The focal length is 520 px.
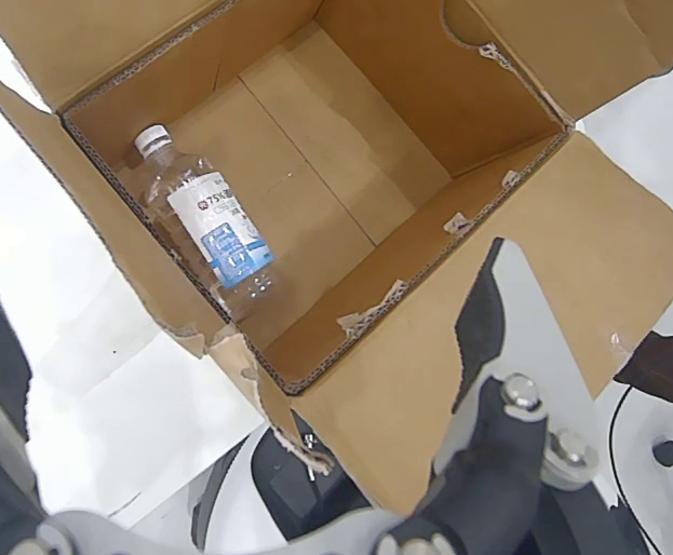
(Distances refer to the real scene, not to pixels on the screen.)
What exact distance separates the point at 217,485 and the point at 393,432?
1.832 feet

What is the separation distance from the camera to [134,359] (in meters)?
0.444

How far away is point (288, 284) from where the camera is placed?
49.2cm

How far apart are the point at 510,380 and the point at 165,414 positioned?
40.9cm

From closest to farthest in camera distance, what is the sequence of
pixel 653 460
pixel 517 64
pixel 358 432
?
pixel 358 432 → pixel 517 64 → pixel 653 460

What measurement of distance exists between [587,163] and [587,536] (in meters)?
0.376

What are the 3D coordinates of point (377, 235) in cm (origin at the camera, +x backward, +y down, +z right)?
(-52.8, -4.2, 4.0)

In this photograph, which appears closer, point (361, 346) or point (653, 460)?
point (361, 346)

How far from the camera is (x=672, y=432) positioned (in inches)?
56.12

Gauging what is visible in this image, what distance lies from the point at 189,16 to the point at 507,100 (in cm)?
26.5

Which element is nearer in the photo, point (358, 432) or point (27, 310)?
point (358, 432)

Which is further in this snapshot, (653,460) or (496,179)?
(653,460)

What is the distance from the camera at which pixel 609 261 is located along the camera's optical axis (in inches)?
15.27

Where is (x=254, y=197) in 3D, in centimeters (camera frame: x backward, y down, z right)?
(-48.8, -7.7, -7.7)

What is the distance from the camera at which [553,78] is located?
0.408 metres

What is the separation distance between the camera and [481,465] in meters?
0.085

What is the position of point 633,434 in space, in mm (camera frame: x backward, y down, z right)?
(-1381, 365, 691)

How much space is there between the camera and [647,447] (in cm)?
139.3

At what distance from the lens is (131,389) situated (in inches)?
17.38

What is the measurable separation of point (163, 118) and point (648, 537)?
1.466 m

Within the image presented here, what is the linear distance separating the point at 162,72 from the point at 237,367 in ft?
0.810

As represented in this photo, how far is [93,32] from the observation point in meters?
0.284

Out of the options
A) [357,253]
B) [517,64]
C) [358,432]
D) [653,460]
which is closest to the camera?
[358,432]
